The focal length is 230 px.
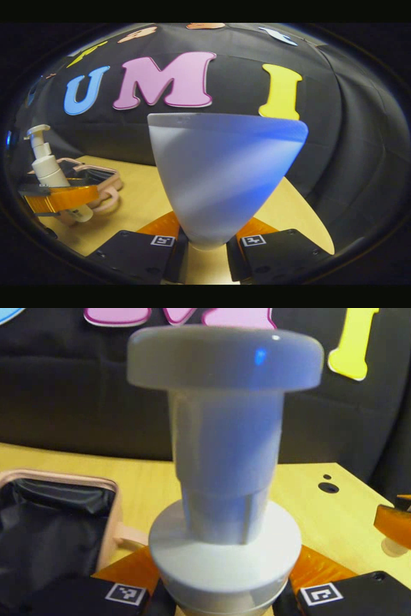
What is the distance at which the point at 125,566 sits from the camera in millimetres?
101

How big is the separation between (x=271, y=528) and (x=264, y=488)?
33 mm

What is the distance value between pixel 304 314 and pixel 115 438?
505mm

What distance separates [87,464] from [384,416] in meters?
0.854

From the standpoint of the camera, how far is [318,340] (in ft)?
1.255

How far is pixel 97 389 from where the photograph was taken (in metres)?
0.375

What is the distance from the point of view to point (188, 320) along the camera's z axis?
0.319 meters

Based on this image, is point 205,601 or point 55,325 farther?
point 55,325

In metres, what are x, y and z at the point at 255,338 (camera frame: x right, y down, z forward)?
(0.009, -0.025, 0.035)

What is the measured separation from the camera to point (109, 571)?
0.094 m

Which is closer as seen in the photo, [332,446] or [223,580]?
[223,580]

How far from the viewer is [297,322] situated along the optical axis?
354 millimetres

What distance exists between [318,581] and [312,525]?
335 mm

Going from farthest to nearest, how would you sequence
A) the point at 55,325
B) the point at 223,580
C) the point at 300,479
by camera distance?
1. the point at 300,479
2. the point at 55,325
3. the point at 223,580

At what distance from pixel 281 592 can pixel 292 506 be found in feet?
1.225

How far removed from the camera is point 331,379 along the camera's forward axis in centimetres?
44.5

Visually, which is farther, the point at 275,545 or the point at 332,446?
the point at 332,446

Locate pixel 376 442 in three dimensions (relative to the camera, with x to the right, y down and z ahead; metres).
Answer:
(0.566, -0.052, 0.606)

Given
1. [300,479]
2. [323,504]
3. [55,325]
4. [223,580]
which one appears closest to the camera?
[223,580]

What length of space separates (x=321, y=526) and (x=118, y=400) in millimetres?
465

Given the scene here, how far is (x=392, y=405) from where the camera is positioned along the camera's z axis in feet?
1.771

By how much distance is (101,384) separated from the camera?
0.369m

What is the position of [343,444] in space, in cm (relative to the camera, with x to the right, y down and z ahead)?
(39.9, -4.5, 57.5)
